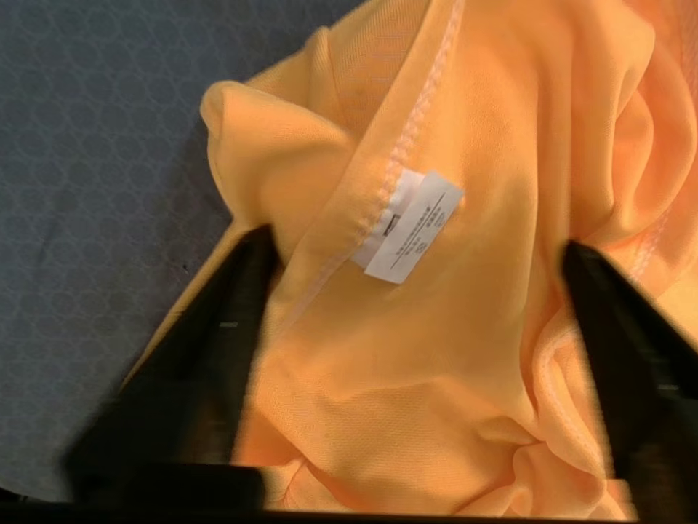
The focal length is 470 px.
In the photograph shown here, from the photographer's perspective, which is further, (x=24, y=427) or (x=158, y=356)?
(x=24, y=427)

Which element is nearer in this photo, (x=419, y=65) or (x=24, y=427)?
(x=419, y=65)

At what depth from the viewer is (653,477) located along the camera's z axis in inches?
2.94

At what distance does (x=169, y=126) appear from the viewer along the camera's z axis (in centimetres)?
13.3

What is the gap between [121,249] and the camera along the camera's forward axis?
137 millimetres

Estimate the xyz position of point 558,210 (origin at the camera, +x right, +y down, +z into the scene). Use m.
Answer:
(0.053, -0.013, 0.116)

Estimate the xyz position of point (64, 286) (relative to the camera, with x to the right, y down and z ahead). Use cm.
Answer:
(-8.0, 0.7, 13.8)

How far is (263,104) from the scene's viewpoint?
0.322 ft

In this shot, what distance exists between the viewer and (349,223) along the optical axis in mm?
96

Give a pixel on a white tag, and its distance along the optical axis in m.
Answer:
(410, 226), 0.100 m

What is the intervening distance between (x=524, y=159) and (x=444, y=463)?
0.295 ft

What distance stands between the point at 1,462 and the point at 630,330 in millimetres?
178

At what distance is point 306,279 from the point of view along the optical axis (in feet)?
0.343

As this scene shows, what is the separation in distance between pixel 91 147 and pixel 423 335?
4.04 inches

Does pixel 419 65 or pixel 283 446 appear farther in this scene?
pixel 283 446

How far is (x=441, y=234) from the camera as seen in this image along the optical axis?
0.107 metres

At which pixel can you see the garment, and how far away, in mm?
(464, 364), 121 mm

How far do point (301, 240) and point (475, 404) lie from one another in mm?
70

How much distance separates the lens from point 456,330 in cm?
12.0
